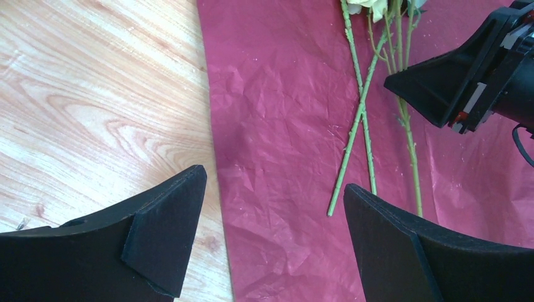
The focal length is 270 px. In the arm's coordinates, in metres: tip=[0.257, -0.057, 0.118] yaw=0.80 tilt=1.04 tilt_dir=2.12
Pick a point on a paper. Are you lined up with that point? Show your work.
Paper: pixel (281, 72)
Where the gripper would land if it went straight down: (227, 185)
Offset right in the picture ≈ 0.049 m
Offset up in the picture ≈ 0.113 m
Picture right, in the arm's axes = (cos(yaw), sin(yaw)) = (cos(0.80), sin(0.80)) = (0.697, 0.717)
Picture up, in the arm's axes = (-sin(yaw), cos(yaw)) = (-0.717, 0.697)
Move = offset right × picture right + offset up × picture up = 0.049 × (0.697, 0.717) + 0.113 × (-0.717, 0.697) = (-0.047, 0.114) m
Goal = tip + move = (0.257, -0.057) + (-0.047, 0.114) = (0.210, 0.057) m
Distance to move = √((-0.047)² + 0.114²) = 0.123 m
Lined up (within 0.02 m)? 0.123 ≥ 0.02, so no
